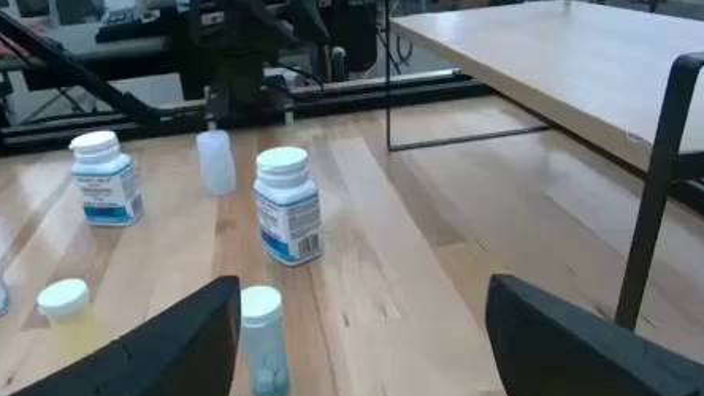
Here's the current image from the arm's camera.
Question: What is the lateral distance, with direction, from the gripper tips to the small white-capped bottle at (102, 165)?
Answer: Left by 20.9 cm.

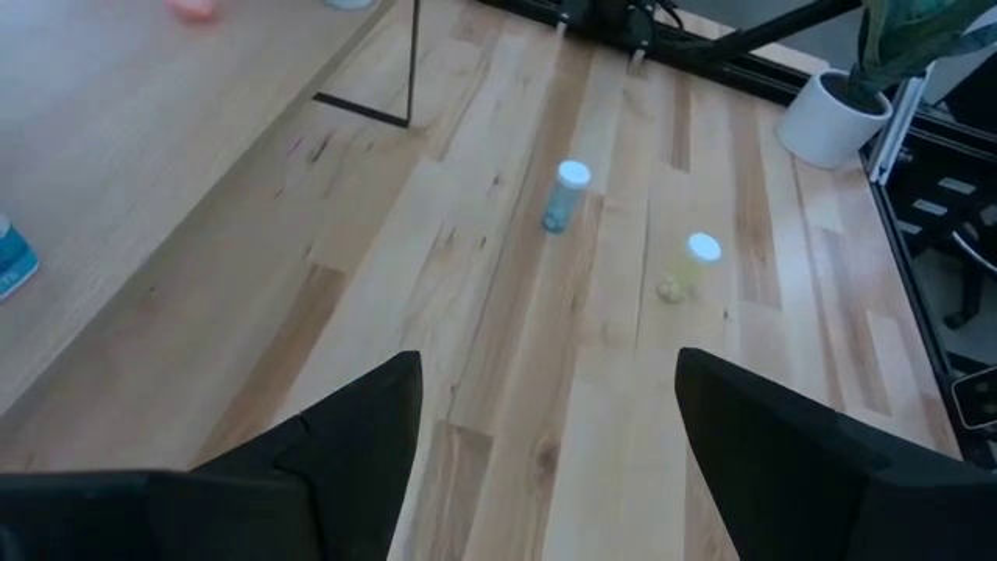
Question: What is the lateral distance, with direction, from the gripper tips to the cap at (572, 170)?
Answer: Right by 4.4 cm.

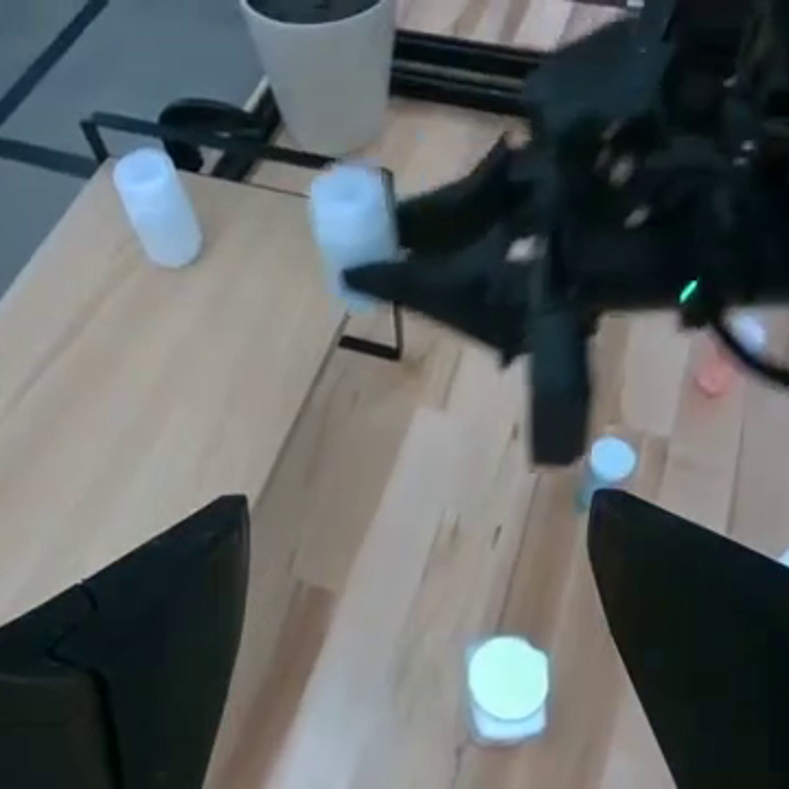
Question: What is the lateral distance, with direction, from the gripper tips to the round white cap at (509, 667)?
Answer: Right by 6.6 cm.

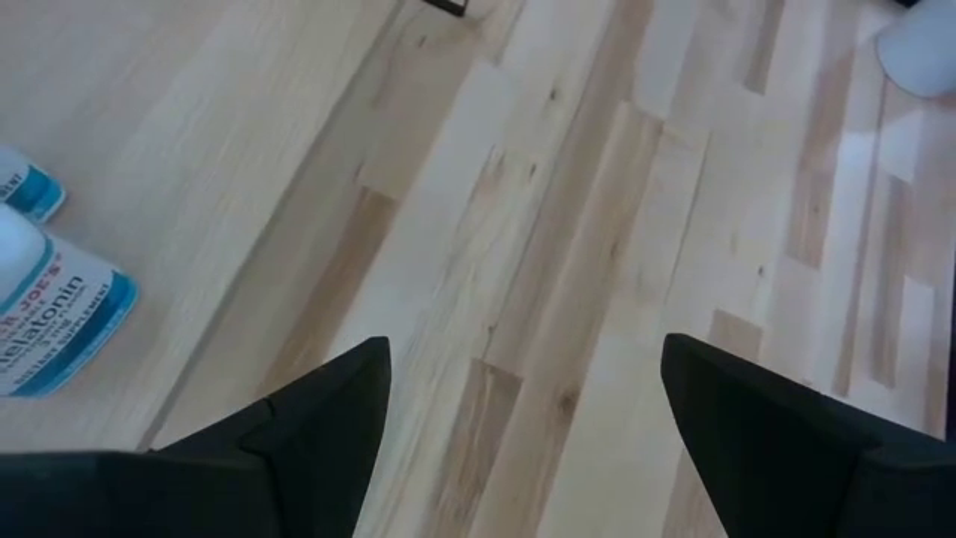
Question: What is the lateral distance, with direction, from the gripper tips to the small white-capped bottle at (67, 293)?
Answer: Left by 13.0 cm.

